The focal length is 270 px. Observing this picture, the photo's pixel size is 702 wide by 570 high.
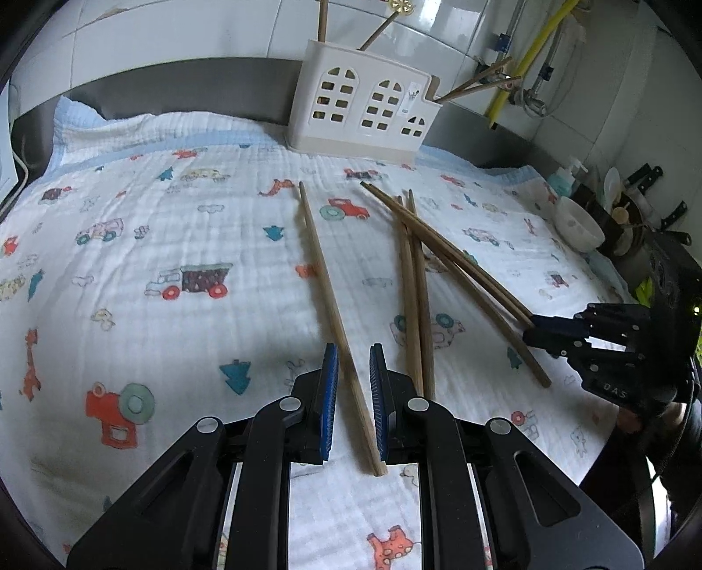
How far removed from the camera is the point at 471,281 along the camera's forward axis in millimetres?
212

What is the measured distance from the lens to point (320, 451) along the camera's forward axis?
6.6 centimetres

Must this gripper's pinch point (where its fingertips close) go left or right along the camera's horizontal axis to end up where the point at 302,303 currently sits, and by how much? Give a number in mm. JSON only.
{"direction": "left", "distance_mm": 30}

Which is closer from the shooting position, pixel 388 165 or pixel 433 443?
pixel 433 443

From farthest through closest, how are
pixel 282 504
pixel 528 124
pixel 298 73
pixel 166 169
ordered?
pixel 528 124, pixel 298 73, pixel 166 169, pixel 282 504

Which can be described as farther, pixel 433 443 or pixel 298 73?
pixel 298 73

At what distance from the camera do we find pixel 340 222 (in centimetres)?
22.1

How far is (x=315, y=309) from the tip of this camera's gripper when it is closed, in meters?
0.04

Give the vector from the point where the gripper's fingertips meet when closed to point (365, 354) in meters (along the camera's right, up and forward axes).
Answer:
(0.007, -0.004, 0.016)

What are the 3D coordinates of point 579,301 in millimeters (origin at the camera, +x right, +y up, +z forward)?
(299, -24, 265)

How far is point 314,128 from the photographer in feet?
0.92

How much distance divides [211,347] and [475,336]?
16.8cm

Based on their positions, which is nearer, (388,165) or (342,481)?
(342,481)

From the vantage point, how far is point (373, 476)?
10.2 centimetres

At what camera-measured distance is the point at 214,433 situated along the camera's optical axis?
0.06 metres

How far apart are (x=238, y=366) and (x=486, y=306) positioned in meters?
0.18

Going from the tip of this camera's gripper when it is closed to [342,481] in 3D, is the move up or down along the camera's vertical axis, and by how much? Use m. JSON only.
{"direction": "down", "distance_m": 0.053}

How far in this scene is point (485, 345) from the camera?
0.567ft

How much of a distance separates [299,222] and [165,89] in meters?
0.30

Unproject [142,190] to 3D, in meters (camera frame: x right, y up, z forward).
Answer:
(-0.196, 0.087, 0.184)

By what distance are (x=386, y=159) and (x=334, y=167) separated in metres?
0.10

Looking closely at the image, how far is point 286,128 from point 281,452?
385mm

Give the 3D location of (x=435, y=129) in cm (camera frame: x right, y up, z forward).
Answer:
(15.0, 28.3, 42.3)

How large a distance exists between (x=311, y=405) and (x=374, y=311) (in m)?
0.09

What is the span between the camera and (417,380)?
0.14 m

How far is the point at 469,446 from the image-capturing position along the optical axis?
6.3cm

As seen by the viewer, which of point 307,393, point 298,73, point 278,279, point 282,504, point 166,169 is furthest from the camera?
point 298,73
